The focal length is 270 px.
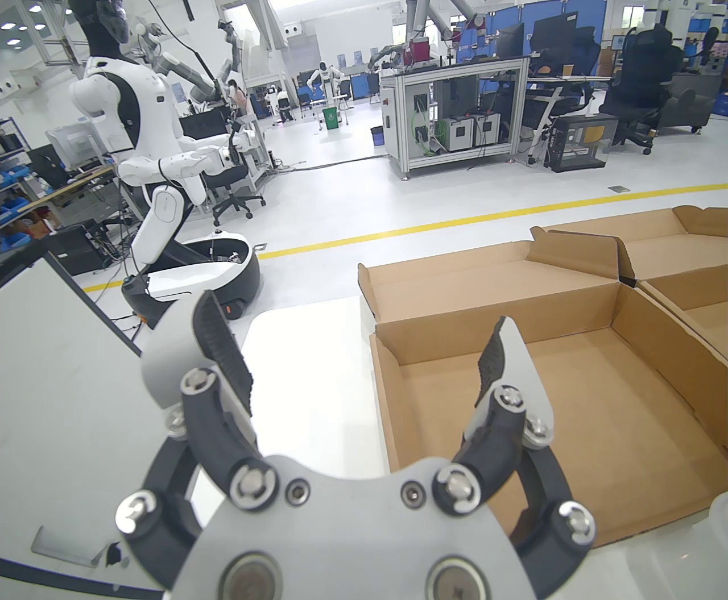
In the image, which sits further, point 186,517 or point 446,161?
point 446,161

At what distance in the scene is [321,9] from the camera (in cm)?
461.7

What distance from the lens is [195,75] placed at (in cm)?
249.9

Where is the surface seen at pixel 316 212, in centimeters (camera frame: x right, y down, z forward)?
(-35.8, -86.5, 256.3)

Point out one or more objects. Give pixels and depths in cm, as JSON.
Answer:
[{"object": "box", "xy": [570, 409], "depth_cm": 27.4}]

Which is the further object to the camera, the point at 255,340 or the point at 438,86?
the point at 438,86

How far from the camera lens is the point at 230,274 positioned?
4.739 ft

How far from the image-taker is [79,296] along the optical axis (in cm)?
43.2

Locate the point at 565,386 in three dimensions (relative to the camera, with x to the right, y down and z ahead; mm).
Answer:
(235, 92, 293)

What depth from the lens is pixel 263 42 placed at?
4693 millimetres

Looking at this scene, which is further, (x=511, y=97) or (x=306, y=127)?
(x=306, y=127)

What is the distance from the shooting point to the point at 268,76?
16.474ft

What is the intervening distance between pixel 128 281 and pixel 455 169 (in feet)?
9.559

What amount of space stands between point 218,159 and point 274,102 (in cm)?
618.2

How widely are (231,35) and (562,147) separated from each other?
3.813 metres

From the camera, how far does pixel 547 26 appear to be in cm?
203.2

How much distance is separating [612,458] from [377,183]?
2.964 metres

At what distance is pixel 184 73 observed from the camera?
7.886ft
